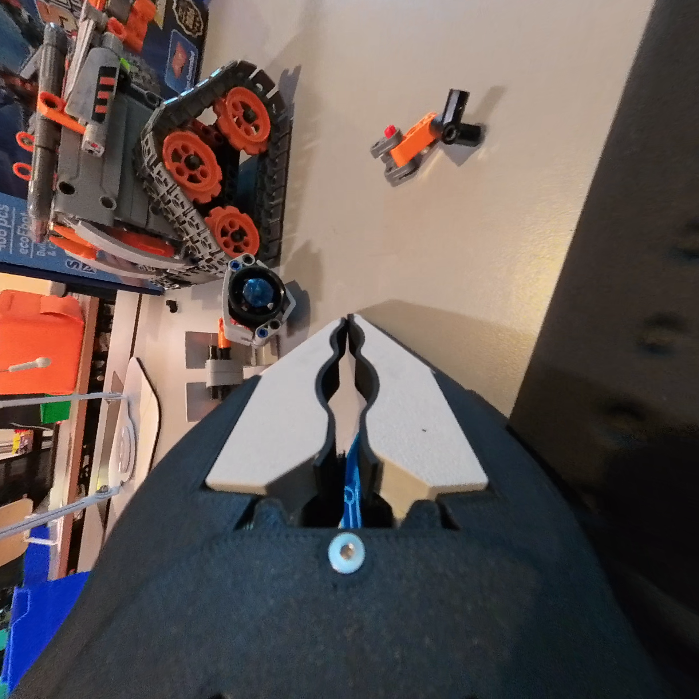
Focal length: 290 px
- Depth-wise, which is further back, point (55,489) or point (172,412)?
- point (55,489)
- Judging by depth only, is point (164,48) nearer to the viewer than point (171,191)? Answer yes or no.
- no
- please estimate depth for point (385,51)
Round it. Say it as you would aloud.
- six inches
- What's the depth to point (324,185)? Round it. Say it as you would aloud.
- seven inches
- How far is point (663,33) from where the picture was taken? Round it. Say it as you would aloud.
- three inches
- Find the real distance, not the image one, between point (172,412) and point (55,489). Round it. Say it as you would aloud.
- ninety-three inches
